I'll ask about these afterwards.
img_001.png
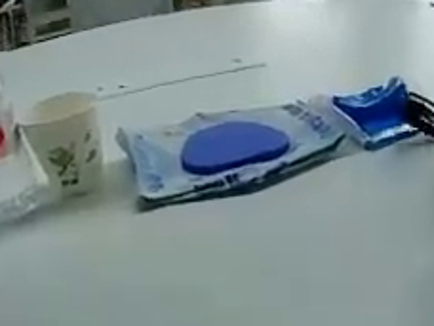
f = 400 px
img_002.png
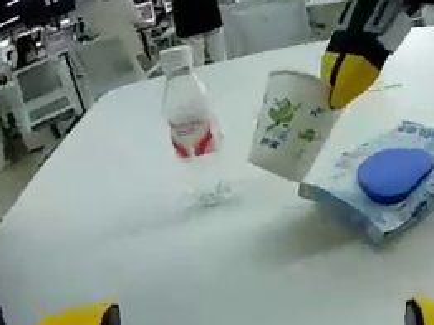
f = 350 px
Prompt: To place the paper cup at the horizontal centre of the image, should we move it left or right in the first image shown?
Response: Right.

